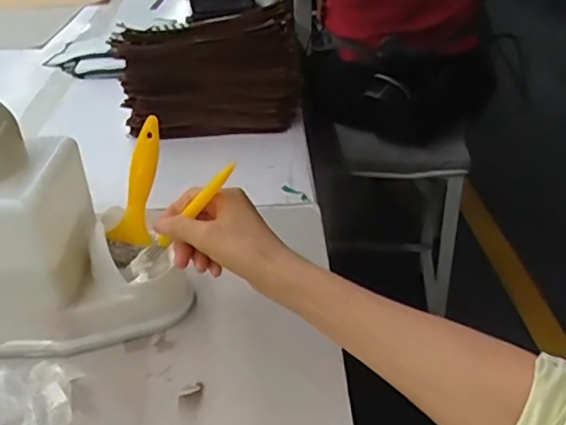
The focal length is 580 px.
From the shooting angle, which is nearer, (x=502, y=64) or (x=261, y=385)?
(x=261, y=385)

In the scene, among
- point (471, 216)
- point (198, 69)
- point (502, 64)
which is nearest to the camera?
point (198, 69)

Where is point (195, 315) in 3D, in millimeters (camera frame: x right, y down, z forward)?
(-86, 100, 569)

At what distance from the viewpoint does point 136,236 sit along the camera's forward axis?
1.878ft

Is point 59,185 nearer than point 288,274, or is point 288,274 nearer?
point 288,274

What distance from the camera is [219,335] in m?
0.54

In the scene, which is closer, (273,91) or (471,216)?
(273,91)

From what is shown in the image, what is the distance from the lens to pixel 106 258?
52.1 centimetres

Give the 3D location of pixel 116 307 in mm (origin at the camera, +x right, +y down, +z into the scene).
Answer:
(-153, 87, 534)

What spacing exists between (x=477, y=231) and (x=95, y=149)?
146.4cm

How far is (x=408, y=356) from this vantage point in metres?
0.40

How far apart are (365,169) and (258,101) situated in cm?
43.6

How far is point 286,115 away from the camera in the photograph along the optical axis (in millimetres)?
926

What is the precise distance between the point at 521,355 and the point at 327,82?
979 mm

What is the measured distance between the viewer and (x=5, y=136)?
0.50 metres

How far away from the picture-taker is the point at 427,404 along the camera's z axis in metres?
0.41

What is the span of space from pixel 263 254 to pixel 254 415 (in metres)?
0.14

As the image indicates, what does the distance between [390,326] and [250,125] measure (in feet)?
1.88

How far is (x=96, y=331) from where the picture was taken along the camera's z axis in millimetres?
535

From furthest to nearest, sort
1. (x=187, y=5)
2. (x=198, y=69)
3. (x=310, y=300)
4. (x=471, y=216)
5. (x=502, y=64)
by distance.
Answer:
1. (x=471, y=216)
2. (x=187, y=5)
3. (x=502, y=64)
4. (x=198, y=69)
5. (x=310, y=300)

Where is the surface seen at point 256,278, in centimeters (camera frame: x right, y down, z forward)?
(-2.1, 5.2, 45.8)

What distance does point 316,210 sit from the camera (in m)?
0.72

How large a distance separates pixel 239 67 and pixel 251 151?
4.95 inches
